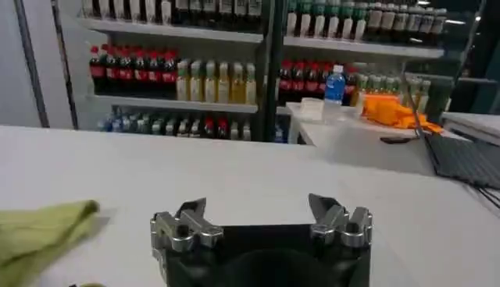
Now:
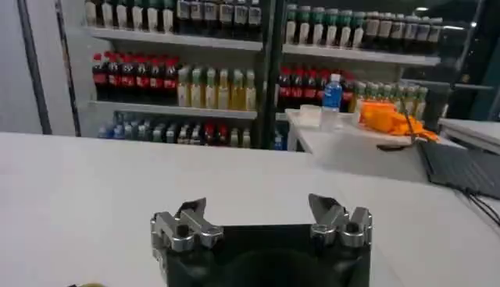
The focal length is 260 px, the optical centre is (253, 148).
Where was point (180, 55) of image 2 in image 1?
[179, 48]
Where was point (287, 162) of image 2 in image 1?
[289, 156]
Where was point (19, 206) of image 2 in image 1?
[11, 200]
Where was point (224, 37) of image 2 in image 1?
[224, 29]
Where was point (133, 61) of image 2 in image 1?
[131, 54]
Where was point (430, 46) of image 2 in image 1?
[434, 38]
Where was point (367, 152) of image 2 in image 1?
[371, 145]
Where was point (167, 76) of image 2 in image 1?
[166, 69]
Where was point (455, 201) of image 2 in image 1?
[462, 194]
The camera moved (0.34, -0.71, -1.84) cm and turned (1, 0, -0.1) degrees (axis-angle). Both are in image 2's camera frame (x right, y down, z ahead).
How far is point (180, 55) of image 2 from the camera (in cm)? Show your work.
Match in image 1: (179, 48)
Lens distortion: small
Corrected for the turn = (179, 48) rotated by (-1, 0, 0.1) degrees = (180, 53)
Parallax in y = 53 - 55 = -2 px, too small to triangulate
Depth by eye ≈ 162.7 cm
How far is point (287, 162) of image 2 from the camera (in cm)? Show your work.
Match in image 1: (289, 156)
Lens distortion: small
Corrected for the turn = (289, 156) rotated by (-1, 0, 0.1) degrees = (289, 161)
Parallax in x = 289 - 287 = 2 px, too small to triangulate
Depth by eye ≈ 66.4 cm
